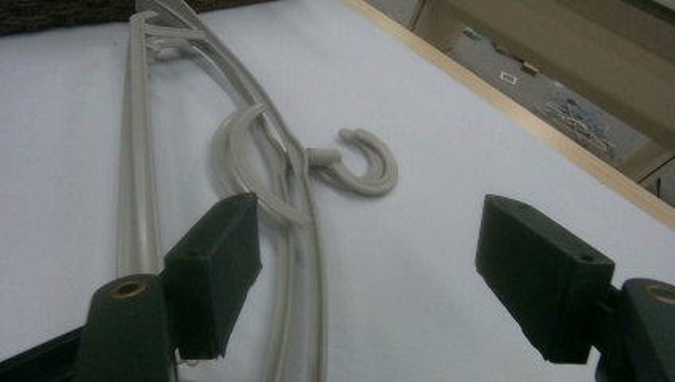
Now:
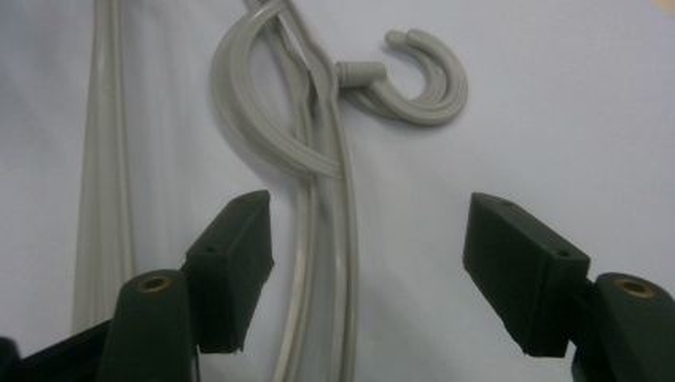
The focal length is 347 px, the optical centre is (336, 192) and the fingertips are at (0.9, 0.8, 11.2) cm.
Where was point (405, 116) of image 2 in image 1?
[355, 188]
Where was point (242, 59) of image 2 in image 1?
[240, 139]
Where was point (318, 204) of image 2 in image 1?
[294, 248]
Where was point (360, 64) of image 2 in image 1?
[323, 150]
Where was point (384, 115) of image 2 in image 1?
[340, 187]
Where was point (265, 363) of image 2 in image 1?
[254, 376]
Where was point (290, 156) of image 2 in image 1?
[272, 209]
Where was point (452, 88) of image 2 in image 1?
[387, 170]
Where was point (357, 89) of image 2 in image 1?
[320, 168]
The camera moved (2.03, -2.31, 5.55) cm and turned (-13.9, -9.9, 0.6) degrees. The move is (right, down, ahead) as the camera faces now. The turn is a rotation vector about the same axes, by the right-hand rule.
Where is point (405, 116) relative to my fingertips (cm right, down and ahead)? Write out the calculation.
Same point in image 1: (355, 188)
Lens distortion: small
Corrected for the turn = (355, 188) rotated by (13.9, 9.9, -0.6) degrees = (418, 100)
Parallax in y = 100 - 116 = -16 px
Pixels from centre = 100 - 192 = -92 px
Depth = (focal length * move down - pixels from centre * move ahead) / parallax = (347 * (-2.31) - (-92) * 5.55) / (-16) = (-801.57 - (-510.6)) / (-16) = -290.97 / (-16) = 18.2 cm
Right of the camera = (x - centre x) * depth / focal length = (405 - 336) * 18.2 / 347 = 3.6 cm
Down from the camera = (y - centre y) * depth / focal length = (116 - 192) * 18.2 / 347 = -4.0 cm
From the fingertips = (right, down, depth) - fingertips = (3.6, -4.0, 18.2) - (0.9, 0.8, 11.2) = (2.7, -4.8, 7.0) cm
Would the fingertips close on that exact spot? no
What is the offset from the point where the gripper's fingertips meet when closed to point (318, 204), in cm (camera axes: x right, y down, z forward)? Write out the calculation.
Same point in image 1: (294, 248)
Lens distortion: small
Corrected for the turn = (294, 248) rotated by (13.9, 9.9, -0.6) degrees = (355, 163)
Parallax in y = 163 - 204 = -41 px
Pixels from centre = 163 - 192 = -29 px
Depth = (focal length * move down - pixels from centre * move ahead) / parallax = (347 * (-2.31) - (-29) * 5.55) / (-41) = (-801.57 - (-160.95)) / (-41) = -640.62 / (-41) = 15.6 cm
Right of the camera = (x - centre x) * depth / focal length = (318 - 336) * 15.6 / 347 = -0.8 cm
Down from the camera = (y - centre y) * depth / focal length = (204 - 192) * 15.6 / 347 = 0.5 cm
From the fingertips = (right, down, depth) - fingertips = (-0.8, 0.5, 15.6) - (0.9, 0.8, 11.2) = (-1.7, -0.3, 4.4) cm
Would the fingertips close on that exact spot? no
